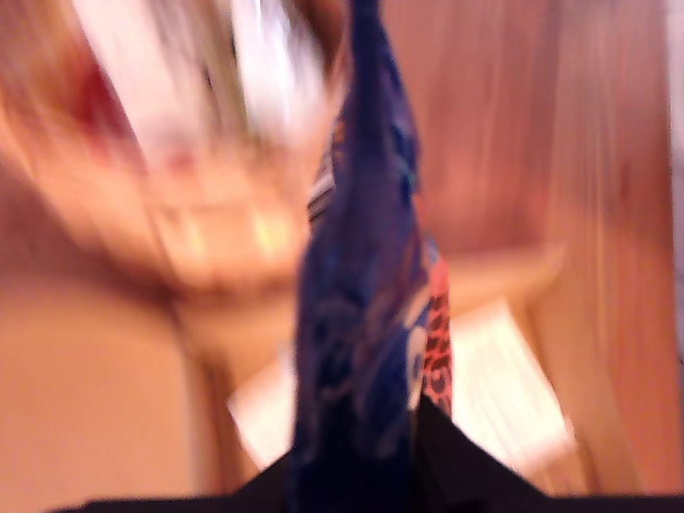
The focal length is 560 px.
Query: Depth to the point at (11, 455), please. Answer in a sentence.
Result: The point at (11, 455) sits about 28.6 centimetres away.
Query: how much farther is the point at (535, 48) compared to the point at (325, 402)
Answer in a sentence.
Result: The point at (535, 48) is farther by 32.0 centimetres.
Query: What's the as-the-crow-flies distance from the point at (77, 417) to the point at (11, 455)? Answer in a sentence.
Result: I get 3.4 centimetres.
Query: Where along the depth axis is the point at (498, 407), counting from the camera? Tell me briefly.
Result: About 31.1 centimetres.
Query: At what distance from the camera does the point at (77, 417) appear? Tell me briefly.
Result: 29.6 centimetres.
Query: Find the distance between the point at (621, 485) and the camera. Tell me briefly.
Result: Estimated at 30.0 centimetres.
